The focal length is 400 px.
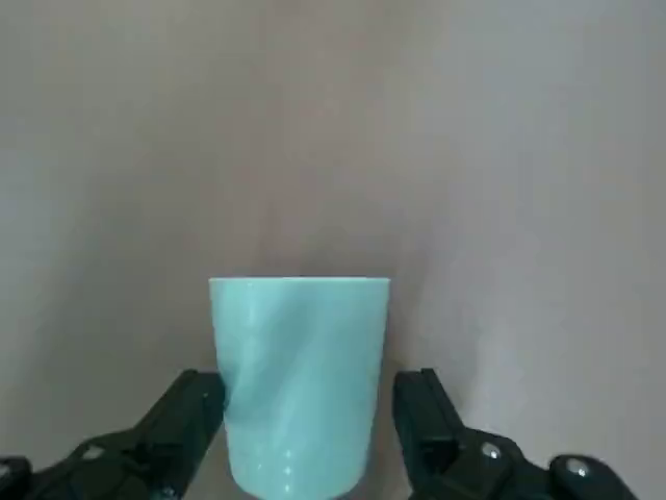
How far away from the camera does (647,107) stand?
0.695ft

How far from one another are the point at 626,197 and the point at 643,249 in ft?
0.09

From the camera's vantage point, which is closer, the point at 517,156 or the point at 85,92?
the point at 517,156

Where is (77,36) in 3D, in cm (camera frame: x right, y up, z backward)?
(-17.0, 14.3, -26.2)

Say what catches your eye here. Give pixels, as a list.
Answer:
- pale mint-green tapered plastic cup [299, 385]

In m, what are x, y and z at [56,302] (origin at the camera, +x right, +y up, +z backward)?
(-0.157, -0.027, -0.225)

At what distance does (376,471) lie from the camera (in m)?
0.19

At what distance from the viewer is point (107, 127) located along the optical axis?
24.5cm

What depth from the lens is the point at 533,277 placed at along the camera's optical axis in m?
0.20

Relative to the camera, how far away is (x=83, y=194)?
23.7 centimetres

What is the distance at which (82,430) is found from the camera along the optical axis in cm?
20.8

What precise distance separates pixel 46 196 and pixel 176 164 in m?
0.08

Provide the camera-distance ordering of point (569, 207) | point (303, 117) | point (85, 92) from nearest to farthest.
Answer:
point (569, 207), point (303, 117), point (85, 92)

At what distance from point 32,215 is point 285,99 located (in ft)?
0.54

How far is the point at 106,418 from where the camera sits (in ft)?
0.68

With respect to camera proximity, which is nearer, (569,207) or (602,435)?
(602,435)

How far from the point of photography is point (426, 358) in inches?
7.79
